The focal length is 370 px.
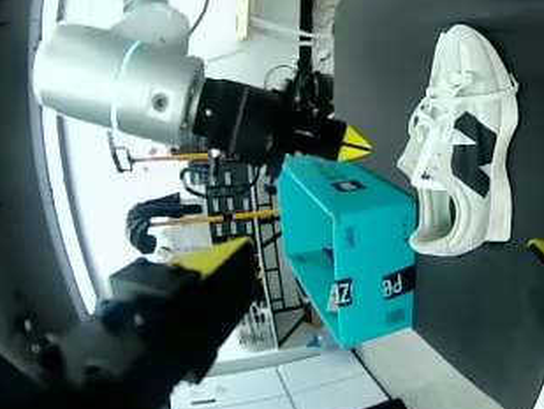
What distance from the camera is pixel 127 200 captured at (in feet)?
10.851

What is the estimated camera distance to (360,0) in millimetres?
696

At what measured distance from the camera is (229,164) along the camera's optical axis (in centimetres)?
306.6

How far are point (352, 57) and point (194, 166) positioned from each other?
2435mm

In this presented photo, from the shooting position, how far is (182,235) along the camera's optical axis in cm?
327.6

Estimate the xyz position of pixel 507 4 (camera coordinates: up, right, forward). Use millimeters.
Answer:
(227, 266, 317)

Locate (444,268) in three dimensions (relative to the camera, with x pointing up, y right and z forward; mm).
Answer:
(-116, 272, 558)

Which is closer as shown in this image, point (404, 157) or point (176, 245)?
point (404, 157)

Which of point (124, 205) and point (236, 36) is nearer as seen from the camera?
point (236, 36)

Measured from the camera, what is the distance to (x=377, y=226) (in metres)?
0.603

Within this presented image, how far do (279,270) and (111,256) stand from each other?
173.8 cm

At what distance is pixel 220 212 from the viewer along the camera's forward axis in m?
3.116

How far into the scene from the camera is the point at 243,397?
3.093 metres

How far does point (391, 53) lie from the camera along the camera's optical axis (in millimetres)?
601

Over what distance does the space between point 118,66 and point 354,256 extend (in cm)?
45.7

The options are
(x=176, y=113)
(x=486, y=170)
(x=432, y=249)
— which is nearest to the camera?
(x=176, y=113)

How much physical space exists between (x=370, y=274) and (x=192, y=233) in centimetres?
278.5

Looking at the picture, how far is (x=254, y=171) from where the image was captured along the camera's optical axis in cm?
309.1

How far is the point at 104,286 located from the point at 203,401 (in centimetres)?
142.7

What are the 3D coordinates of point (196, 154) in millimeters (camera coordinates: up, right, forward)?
(361, -597, 2849)

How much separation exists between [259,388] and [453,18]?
3.430 meters

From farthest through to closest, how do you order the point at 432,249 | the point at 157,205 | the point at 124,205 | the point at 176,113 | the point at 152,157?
the point at 124,205, the point at 157,205, the point at 152,157, the point at 432,249, the point at 176,113

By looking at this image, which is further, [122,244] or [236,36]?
[122,244]
